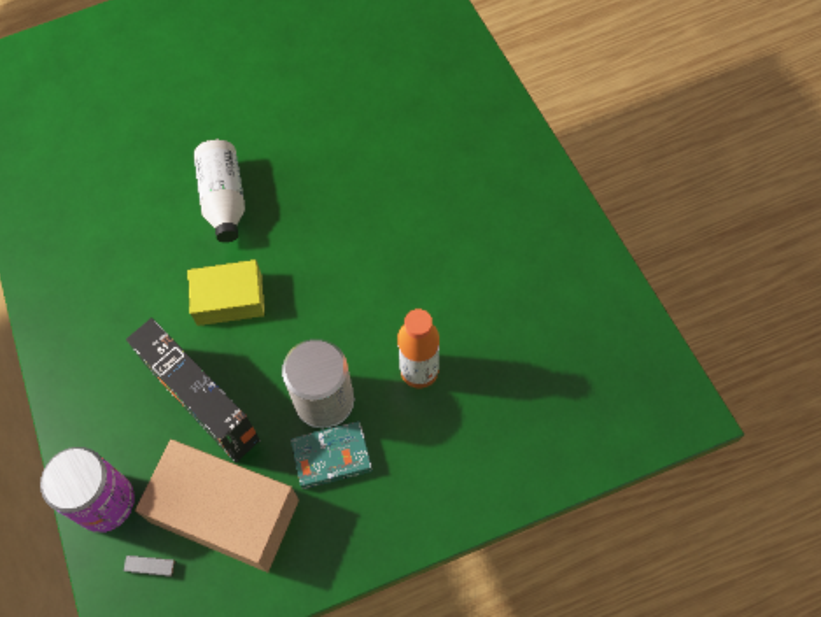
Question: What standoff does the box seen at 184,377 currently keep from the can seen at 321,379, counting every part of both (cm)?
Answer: about 5.6 cm

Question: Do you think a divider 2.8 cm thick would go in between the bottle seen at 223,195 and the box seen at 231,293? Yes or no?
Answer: yes

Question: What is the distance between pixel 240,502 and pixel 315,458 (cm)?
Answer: about 10.9 cm

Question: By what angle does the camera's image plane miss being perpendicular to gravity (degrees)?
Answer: about 26 deg

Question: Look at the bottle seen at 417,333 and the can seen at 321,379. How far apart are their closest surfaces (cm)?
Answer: about 6.3 cm

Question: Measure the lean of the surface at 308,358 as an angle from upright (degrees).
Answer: about 90 deg

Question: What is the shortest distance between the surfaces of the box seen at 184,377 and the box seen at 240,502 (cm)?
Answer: about 1.3 cm

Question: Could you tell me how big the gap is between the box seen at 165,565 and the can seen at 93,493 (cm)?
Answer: about 3.8 cm

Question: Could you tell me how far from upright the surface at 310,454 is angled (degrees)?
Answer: about 90 deg

